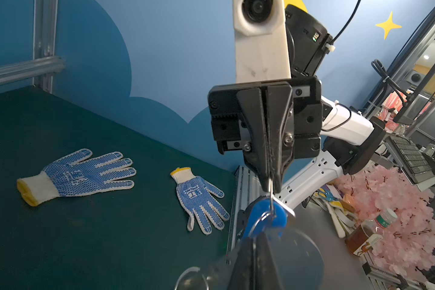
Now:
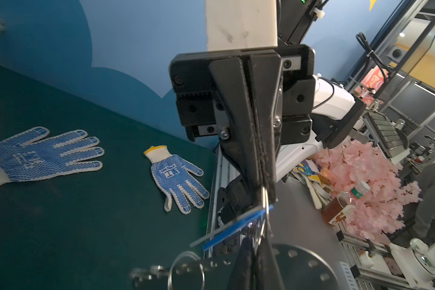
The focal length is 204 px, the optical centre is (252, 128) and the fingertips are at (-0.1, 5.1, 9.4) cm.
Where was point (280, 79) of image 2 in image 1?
[290, 104]
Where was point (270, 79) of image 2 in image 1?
[281, 103]
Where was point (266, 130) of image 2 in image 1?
[275, 139]
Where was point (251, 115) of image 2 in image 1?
[265, 129]
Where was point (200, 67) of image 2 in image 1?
[230, 95]
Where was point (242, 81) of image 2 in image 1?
[259, 105]
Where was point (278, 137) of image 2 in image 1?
[290, 150]
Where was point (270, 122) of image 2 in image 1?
[278, 134]
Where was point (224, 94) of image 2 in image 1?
[246, 114]
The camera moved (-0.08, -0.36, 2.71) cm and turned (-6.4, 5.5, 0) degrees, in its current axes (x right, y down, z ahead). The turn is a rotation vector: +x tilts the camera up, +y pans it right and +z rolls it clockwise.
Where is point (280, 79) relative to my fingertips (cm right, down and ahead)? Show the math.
Match in image 1: (290, 104)
Lens distortion: small
With the camera's turn undone = (290, 104) rotated by (6.4, -5.5, 0) degrees = (271, 81)
Disparity in x = 271 - 280 = -9 px, too small to triangulate
Estimated depth ≈ 12.7 cm
Right of the camera ≈ 1.8 cm
Down from the camera ≈ -2.8 cm
From the fingertips = (right, down, depth) - fingertips = (1.8, -2.8, 12.7) - (-0.1, 5.1, 9.4) = (1.9, -7.9, 3.3) cm
Is that point where the fingertips would close? no
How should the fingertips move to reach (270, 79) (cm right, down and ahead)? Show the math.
Match in image 1: (281, 103)
Lens distortion: small
With the camera's turn undone = (281, 103) rotated by (6.4, -5.5, 0) degrees = (262, 80)
Disparity in x = 262 - 270 = -8 px, too small to triangulate
Estimated depth ≈ 11.3 cm
Right of the camera ≈ 1.0 cm
Down from the camera ≈ -2.5 cm
From the fingertips = (right, down, depth) - fingertips = (1.0, -2.5, 11.3) - (-0.1, 5.1, 9.4) = (1.1, -7.6, 1.9) cm
Is that point where the fingertips would close? no
